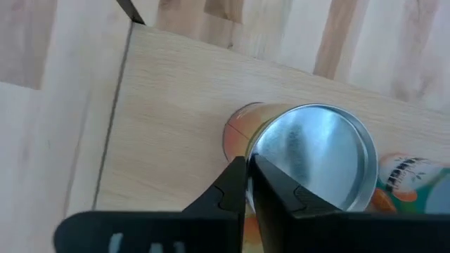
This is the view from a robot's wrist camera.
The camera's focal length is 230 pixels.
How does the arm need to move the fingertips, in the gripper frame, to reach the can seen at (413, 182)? It needs 14.3 centimetres right, 5.3 centimetres down and 6.5 centimetres forward.
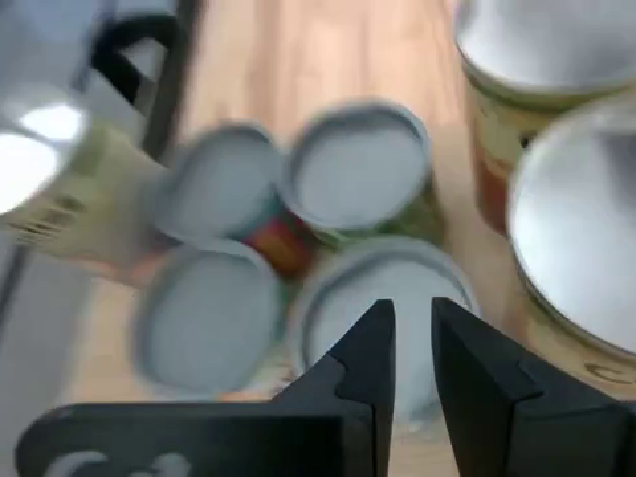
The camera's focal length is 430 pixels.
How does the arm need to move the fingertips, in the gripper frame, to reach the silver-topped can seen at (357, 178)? It needs 1.6 centimetres left, 2.2 centimetres up and 7.2 centimetres forward.
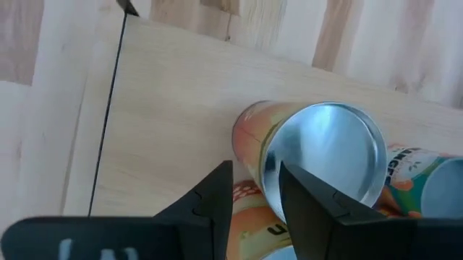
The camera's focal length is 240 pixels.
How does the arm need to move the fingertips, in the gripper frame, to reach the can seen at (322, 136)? It needs 3.2 centimetres right, 1.2 centimetres up and 1.2 centimetres forward.
